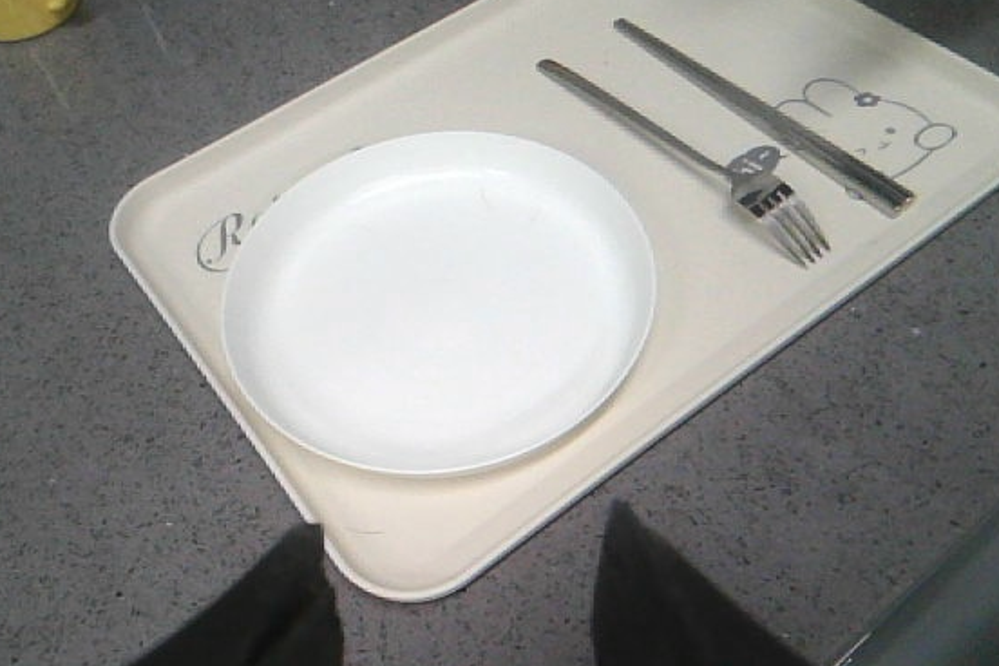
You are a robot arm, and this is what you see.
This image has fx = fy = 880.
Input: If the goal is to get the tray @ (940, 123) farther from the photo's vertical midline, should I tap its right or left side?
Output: Left.
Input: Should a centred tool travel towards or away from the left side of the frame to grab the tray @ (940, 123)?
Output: Away from.
